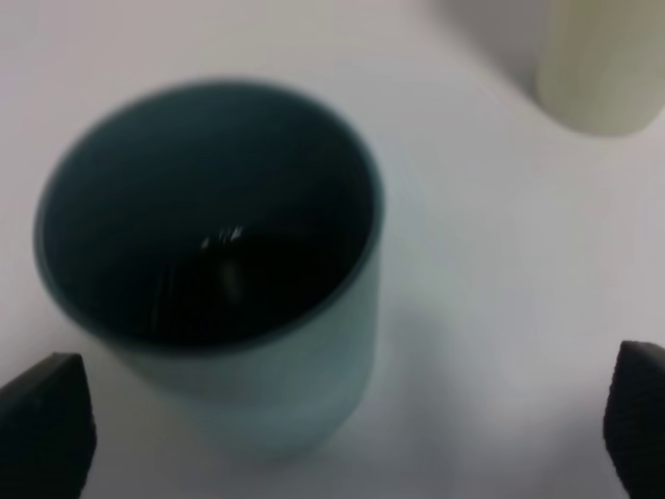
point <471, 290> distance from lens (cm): 21.7
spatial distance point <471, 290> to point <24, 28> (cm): 24.3
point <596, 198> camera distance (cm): 23.9
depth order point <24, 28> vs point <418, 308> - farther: point <24, 28>
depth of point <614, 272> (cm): 22.0
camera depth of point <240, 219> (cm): 20.0
